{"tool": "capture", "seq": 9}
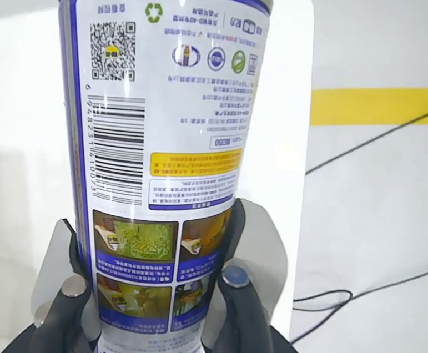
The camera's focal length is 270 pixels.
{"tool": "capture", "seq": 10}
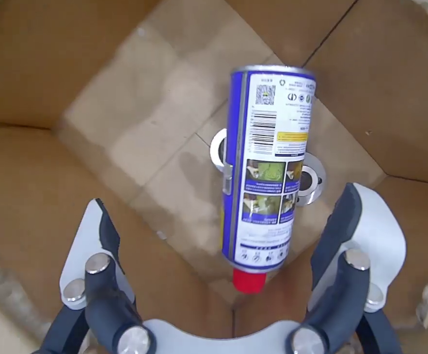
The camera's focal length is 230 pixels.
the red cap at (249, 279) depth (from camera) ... 8.3 in
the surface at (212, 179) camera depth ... 10.0 in
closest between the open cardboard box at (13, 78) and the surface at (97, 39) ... the open cardboard box at (13, 78)
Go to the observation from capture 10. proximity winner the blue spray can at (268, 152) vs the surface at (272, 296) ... the blue spray can at (268, 152)
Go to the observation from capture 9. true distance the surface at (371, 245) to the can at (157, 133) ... 37.0 in
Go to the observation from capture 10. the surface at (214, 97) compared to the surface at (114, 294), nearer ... the surface at (114, 294)
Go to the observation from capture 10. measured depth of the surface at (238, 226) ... 7.5 in
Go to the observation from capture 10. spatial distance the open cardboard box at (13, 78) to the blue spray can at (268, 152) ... 7.7 in
